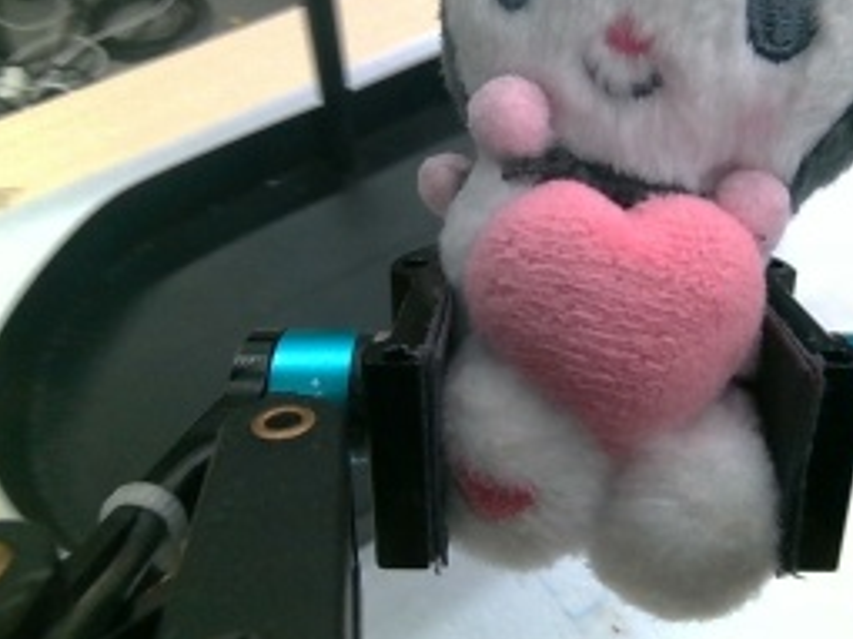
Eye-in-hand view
Jaw opening for the pink heart in centimetres? Answer in a sentence.
Edge to edge, the pink heart spans 3.2 cm.
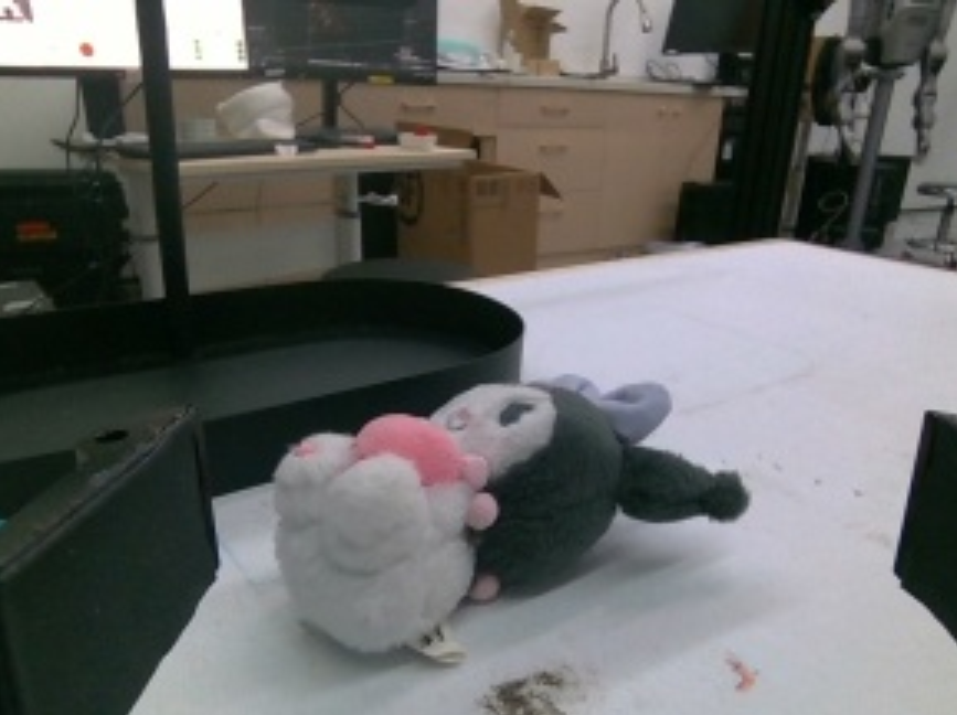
Jaw opening for the small plush toy @ (379, 501) in centimetres? Answer in a sentence.
Edge to edge, the small plush toy @ (379, 501) spans 5.6 cm.
